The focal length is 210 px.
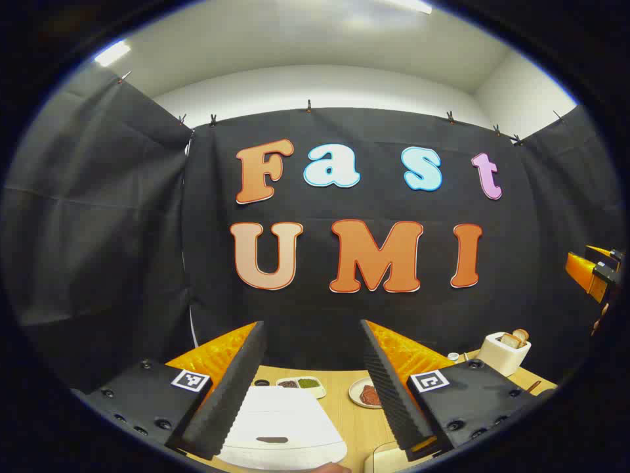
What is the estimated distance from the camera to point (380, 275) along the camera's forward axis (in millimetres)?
736

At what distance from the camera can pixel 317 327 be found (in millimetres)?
757

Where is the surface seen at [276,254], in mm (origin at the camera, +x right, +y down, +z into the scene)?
(-150, 80, 808)

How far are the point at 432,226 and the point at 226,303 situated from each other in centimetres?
98.6

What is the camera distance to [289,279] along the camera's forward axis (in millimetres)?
791

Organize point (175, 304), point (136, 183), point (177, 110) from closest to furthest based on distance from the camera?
point (136, 183) → point (175, 304) → point (177, 110)

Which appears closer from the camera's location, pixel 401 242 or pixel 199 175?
pixel 401 242

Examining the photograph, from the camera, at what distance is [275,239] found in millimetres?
813

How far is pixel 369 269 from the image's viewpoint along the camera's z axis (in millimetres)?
741

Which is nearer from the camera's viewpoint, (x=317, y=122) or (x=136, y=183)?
(x=136, y=183)

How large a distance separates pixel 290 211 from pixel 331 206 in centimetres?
15.8

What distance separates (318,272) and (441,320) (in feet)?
1.764

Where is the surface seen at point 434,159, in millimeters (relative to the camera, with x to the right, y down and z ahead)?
(535, -391, 771)

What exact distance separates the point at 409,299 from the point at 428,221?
13.84 inches

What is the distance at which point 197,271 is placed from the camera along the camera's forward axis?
885 mm

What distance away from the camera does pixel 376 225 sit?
758 millimetres

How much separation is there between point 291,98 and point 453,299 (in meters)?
1.380

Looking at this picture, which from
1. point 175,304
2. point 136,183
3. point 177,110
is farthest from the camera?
point 177,110

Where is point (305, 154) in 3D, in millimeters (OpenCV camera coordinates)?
(-39, -397, 834)

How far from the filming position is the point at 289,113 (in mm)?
862

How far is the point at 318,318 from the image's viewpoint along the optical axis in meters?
0.760

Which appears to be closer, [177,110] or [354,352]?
[354,352]

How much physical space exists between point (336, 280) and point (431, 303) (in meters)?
0.389
